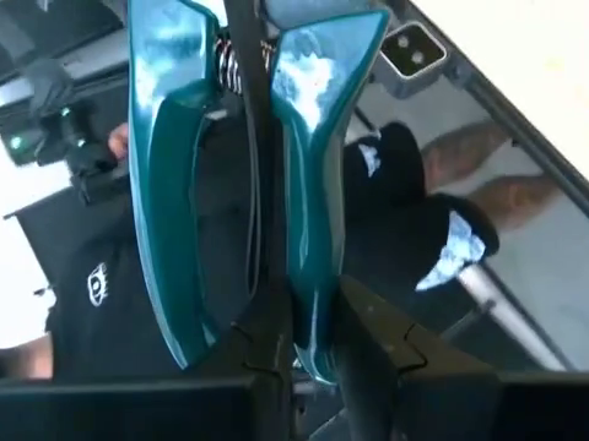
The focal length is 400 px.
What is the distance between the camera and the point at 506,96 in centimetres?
30.5

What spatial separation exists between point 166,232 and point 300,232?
0.108ft

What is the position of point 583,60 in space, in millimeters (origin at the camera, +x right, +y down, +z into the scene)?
(173, -96, 244)

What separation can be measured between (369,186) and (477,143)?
12.42 inches

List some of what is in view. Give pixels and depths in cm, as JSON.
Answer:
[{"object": "green-handled pruner", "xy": [167, 184], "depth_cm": 9.0}]

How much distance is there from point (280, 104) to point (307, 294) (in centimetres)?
4.2

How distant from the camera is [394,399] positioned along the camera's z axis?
6.1 centimetres

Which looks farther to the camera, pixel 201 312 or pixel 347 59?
pixel 201 312

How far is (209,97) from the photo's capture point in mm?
85

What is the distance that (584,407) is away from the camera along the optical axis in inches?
1.44

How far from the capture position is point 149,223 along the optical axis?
92mm

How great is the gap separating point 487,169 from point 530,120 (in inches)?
32.31

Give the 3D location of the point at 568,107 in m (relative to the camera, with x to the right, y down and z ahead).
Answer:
(0.180, -0.075, 0.266)

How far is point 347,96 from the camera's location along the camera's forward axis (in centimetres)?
7.6

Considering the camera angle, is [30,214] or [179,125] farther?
[30,214]

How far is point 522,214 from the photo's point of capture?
1.066 m

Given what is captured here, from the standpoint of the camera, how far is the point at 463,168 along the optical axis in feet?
3.416

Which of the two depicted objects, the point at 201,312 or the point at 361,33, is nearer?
the point at 361,33
